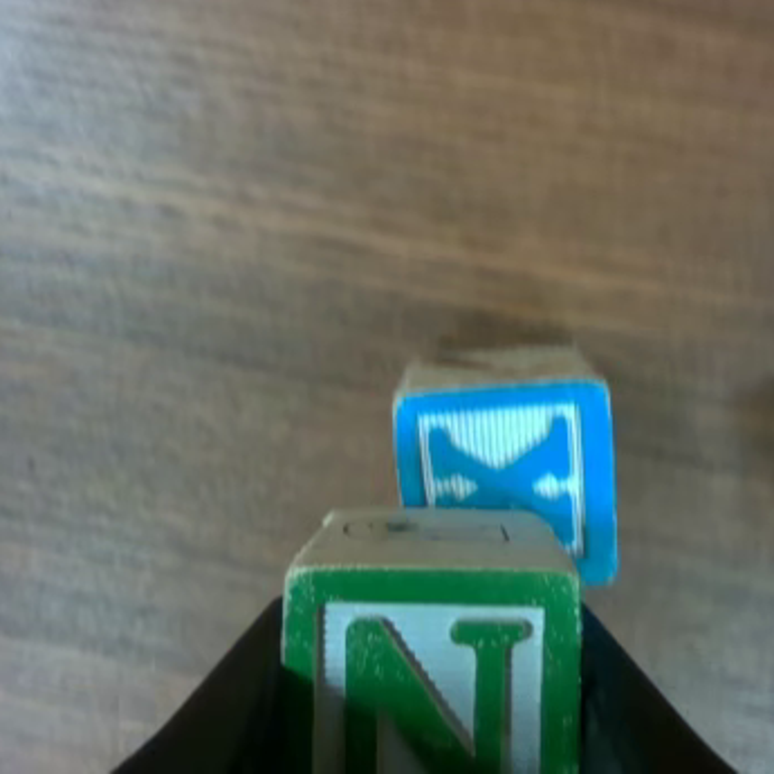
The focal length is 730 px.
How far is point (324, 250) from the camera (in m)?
0.127
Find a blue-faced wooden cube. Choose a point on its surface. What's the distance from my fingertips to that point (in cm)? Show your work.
Where the fingertips would meet: at (433, 635), depth ~ 9.5 cm
Blue-faced wooden cube: at (499, 411), depth ~ 9.9 cm
Ahead = object depth - fingertip depth = 9.9 - 9.5 = 0.4 cm
Right of the fingertips ~ 0.9 cm
Down from the fingertips ~ -2.9 cm
Distance = sqrt(ahead**2 + right**2 + down**2) = sqrt(0.4**2 + 0.9**2 + (-2.9)**2) = 3.1 cm
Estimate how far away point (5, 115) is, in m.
0.126
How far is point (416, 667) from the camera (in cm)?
7.3
